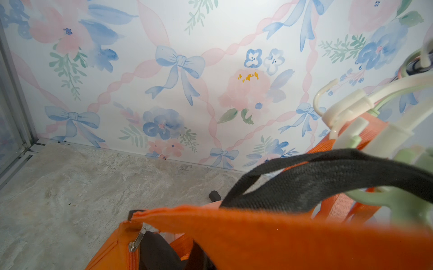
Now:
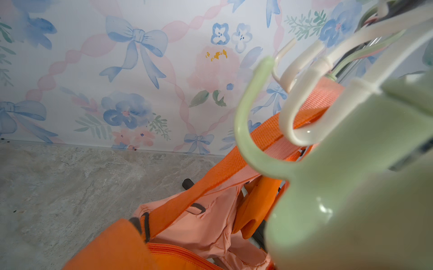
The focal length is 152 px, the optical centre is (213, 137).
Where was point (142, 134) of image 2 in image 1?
[173, 145]
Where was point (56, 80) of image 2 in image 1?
[111, 96]
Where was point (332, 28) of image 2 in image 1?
[371, 51]
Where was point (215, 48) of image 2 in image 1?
[247, 71]
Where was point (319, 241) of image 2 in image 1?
moved
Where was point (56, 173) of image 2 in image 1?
[101, 174]
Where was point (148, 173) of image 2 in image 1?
[175, 182]
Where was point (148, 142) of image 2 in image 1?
[177, 152]
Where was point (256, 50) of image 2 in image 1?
[288, 72]
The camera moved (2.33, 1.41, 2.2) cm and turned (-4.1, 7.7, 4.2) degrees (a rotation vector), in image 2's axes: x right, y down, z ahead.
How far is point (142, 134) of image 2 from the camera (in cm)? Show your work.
In image 1: (173, 145)
Lens distortion: small
Corrected for the turn = (173, 145) rotated by (4.1, -7.7, -4.2) degrees = (151, 138)
Shift in x = 151 − 142 = 9 px, too small to triangulate
Depth by eye ≈ 58.3 cm
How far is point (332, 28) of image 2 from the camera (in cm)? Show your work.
In image 1: (371, 51)
Lens distortion: small, but non-square pixels can throw off triangulation
Depth by eye ≈ 54.3 cm
